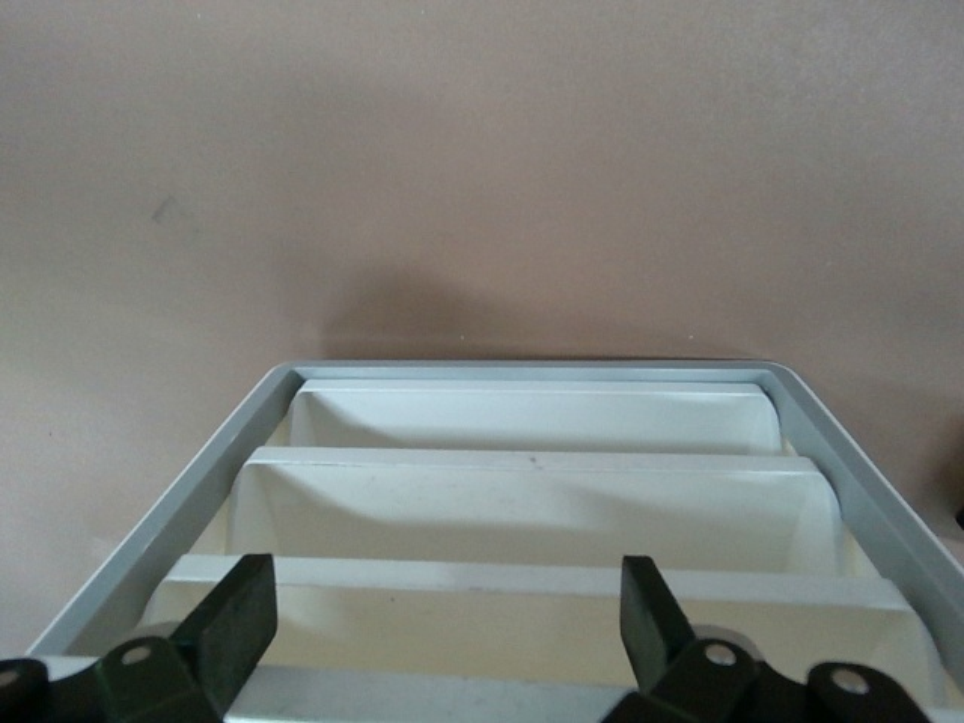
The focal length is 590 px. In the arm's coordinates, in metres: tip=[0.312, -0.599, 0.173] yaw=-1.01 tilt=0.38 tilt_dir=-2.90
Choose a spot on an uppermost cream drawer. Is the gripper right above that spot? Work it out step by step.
Uppermost cream drawer: pixel (452, 696)
Spot straight below the gripper: (450, 588)
Error right in the image ≈ 0.006 m
Error up in the image ≈ -0.002 m
Image right, in the arm's axes = (cos(yaw), sin(yaw)) = (cos(-1.01), sin(-1.01)) = (0.532, -0.847)
Image up, in the arm's axes = (-sin(yaw), cos(yaw)) = (0.847, 0.532)
Move = error right × image right + error up × image up = 0.006 × (0.532, -0.847) + (-0.002) × (0.847, 0.532) = (0.001, -0.006) m
Target = tip + move = (0.312, -0.599) + (0.001, -0.006) = (0.313, -0.605) m
Length of the move = √(0.001² + (-0.006)²) = 0.006 m
Lined up (within 0.02 m)? 0.006 < 0.02, so yes
